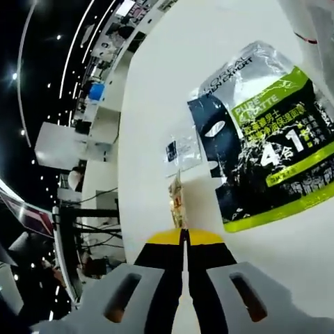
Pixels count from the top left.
How far away does the spot at pixel column 152, row 147 sit from the point where this was shot in inches? Answer in JSON. Answer: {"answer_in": 9.4}
How far away does the spot at pixel column 191, row 156 sit from the point where this was shot in inches? Answer in JSON. Answer: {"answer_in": 6.3}
How far away does the spot at pixel column 179, row 113 sit from the point where this was shot in inches? Answer in JSON. Answer: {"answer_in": 7.4}
How far away does the spot at pixel column 134, row 238 sit from the point where this was shot in inches? Answer in JSON. Answer: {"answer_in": 10.5}
How far away does the spot at pixel column 166, row 57 sit from the point where this was shot in inches? Answer in JSON. Answer: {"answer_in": 10.4}
How far away does the spot at pixel column 105, row 124 sit from the point where this was shot in inches? Answer in JSON. Answer: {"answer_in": 133.2}
I'm checking: the spot at pixel column 296, row 171 further than 6 inches from the camera? Answer in JSON. Answer: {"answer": false}
